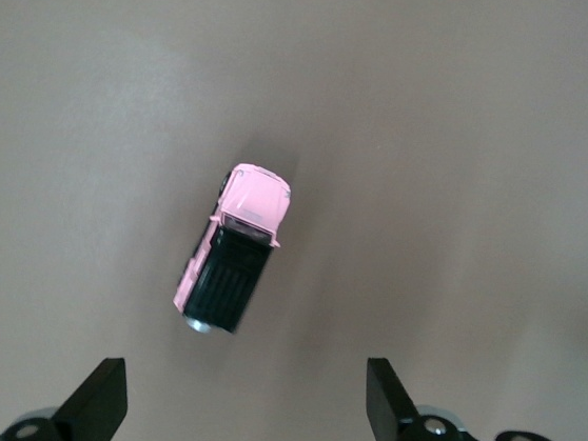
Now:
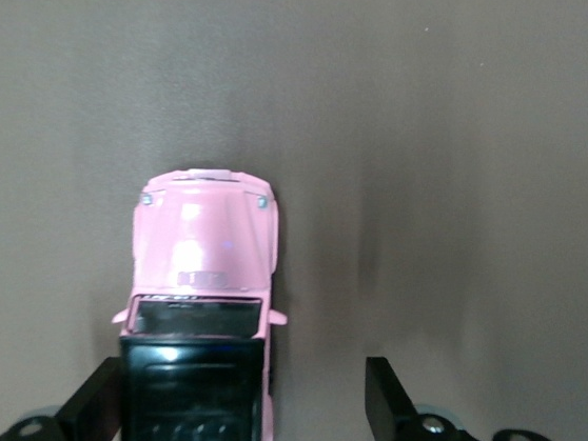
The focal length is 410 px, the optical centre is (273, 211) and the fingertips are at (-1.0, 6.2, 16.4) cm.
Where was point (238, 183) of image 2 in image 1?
[279, 182]
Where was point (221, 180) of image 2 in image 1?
[272, 177]
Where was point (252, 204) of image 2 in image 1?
[282, 194]
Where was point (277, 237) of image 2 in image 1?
[284, 211]
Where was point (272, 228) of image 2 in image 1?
[285, 207]
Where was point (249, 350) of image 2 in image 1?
[265, 248]
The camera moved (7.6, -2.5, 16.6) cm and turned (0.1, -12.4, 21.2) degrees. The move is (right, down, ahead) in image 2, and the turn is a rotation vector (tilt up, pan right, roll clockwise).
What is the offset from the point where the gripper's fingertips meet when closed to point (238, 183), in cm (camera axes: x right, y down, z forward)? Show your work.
Same point in image 1: (279, 182)
Lens distortion: small
With the camera's turn undone = (279, 182) rotated by (-0.1, 12.4, -21.2) degrees = (356, 165)
Disparity in x = 356 - 238 = 118 px
Pixels from centre = 356 - 273 = 83 px
Depth = (focal length * move right - pixels from centre * move ahead) / disparity = (410 * 7.6 - 83 * 16.6) / 118 = (3116 - 1377.8) / 118 = 1738.2 / 118 = 14.7 cm
Right of the camera = (x - centre x) * depth / focal length = (238 - 273) * 14.7 / 410 = -1.3 cm
Down from the camera = (y - centre y) * depth / focal length = (183 - 211) * 14.7 / 410 = -1.0 cm
Offset = (right, down, depth) - fingertips = (-1.3, -1.0, 14.7) - (-1.0, 6.2, 16.4) = (-0.3, -7.2, -1.7) cm
Between the fingers? no
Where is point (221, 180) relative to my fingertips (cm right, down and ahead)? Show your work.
Same point in image 1: (272, 177)
Lens distortion: small
With the camera's turn undone = (272, 177) rotated by (-0.1, 12.4, -21.2) degrees = (347, 163)
Disparity in x = 347 - 221 = 126 px
Pixels from centre = 347 - 273 = 74 px
Depth = (focal length * move right - pixels from centre * move ahead) / disparity = (410 * 7.6 - 74 * 16.6) / 126 = (3116 - 1228.4) / 126 = 1887.6 / 126 = 15.0 cm
Right of the camera = (x - centre x) * depth / focal length = (221 - 273) * 15.0 / 410 = -1.9 cm
Down from the camera = (y - centre y) * depth / focal length = (180 - 211) * 15.0 / 410 = -1.1 cm
Offset = (right, down, depth) - fingertips = (-1.9, -1.1, 15.0) - (-1.0, 6.2, 16.4) = (-0.9, -7.3, -1.4) cm
Between the fingers? no
